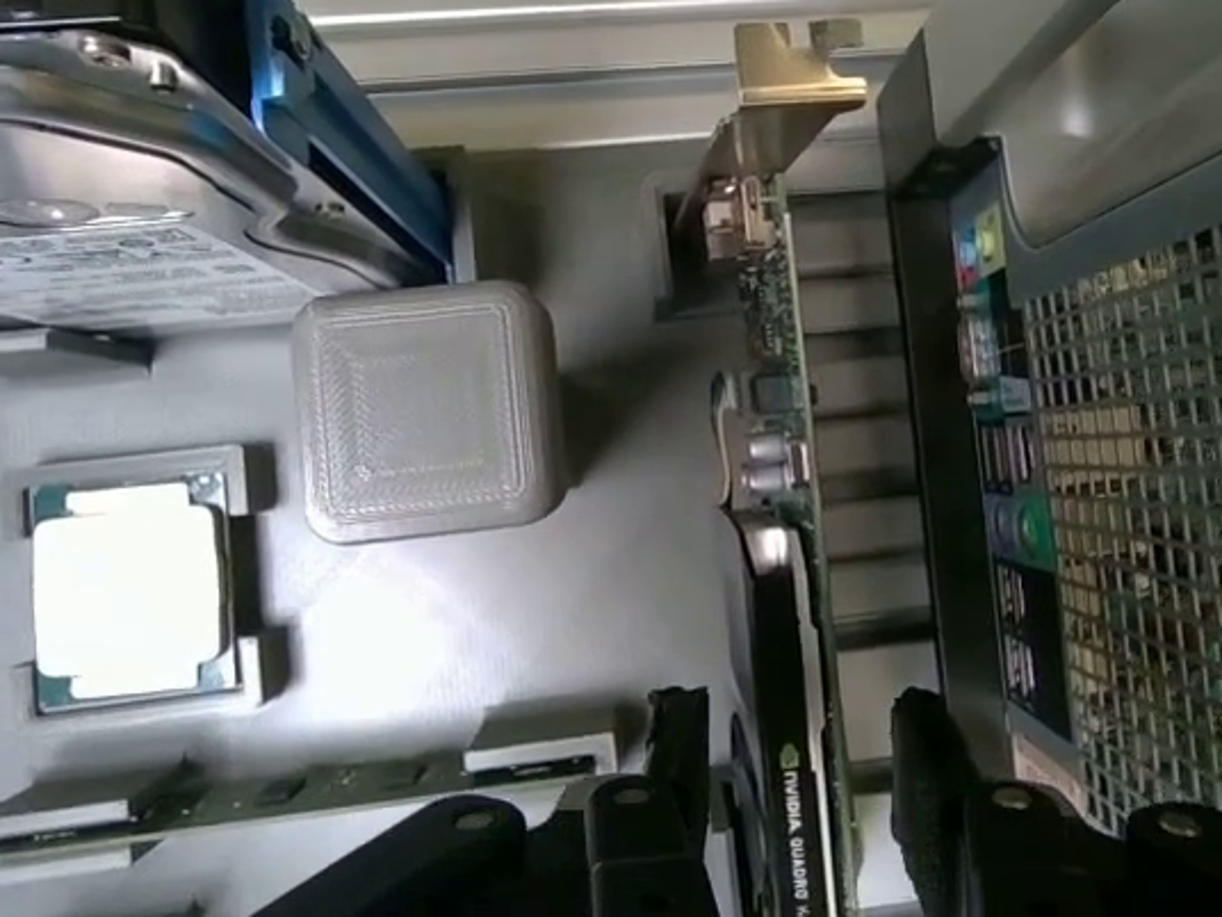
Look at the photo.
<question>Estimate depth: the CPU near (126, 587).</question>
<answer>21.5 cm</answer>
<question>How far should the jaws open to grab the grey block near (429, 411)?</question>
<answer>2.9 cm</answer>
<question>Report the point-to-point distance between the gpu near (778, 509) and the silver hard drive near (112, 201).</question>
<answer>12.1 cm</answer>
<question>How much distance separates the camera from the gpu near (778, 509)?</question>
<answer>17.6 cm</answer>
